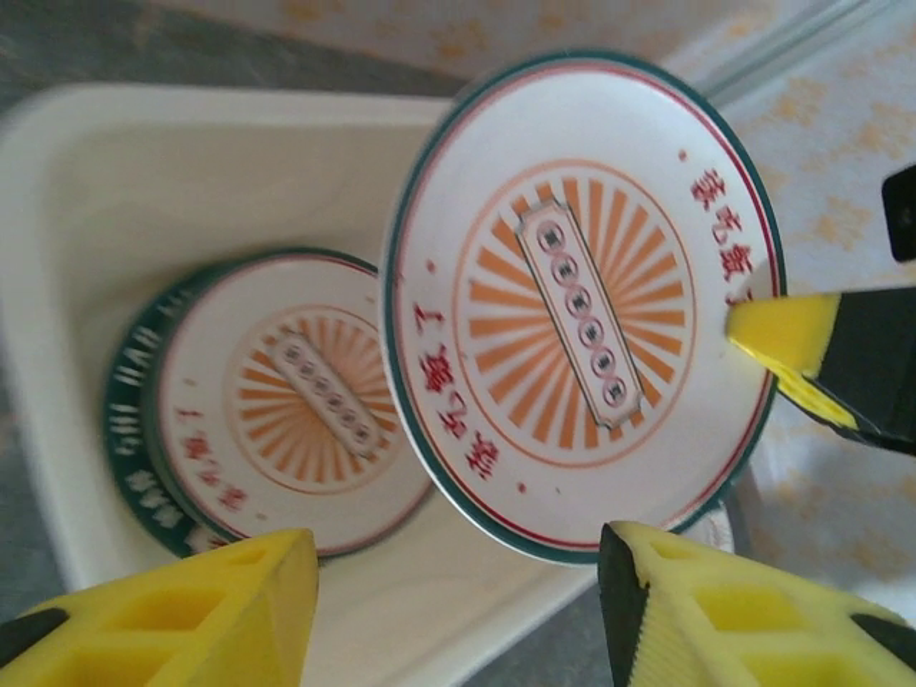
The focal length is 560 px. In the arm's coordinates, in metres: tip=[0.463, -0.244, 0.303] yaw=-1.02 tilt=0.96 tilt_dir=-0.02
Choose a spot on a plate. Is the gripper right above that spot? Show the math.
Plate: at (583, 222)
Spot straight below the gripper: (172, 536)
Error right in the picture ≈ 0.088 m
Error up in the picture ≈ 0.109 m
Picture right, in the arm's axes = (cos(yaw), sin(yaw)) = (cos(-1.02), sin(-1.02)) = (0.523, -0.852)
Picture up, in the arm's axes = (-sin(yaw), cos(yaw)) = (0.852, 0.523)
Move = error right * picture right + error up * picture up = 0.088 * (0.523, -0.852) + 0.109 * (0.852, 0.523) = (0.139, -0.018) m
New position = tip + move = (0.463, -0.244) + (0.139, -0.018) = (0.602, -0.262) m
Length of the move = sqrt(0.139^2 + (-0.018)^2) = 0.140 m
Lined up (within 0.02 m)? 0.140 >= 0.02, so no
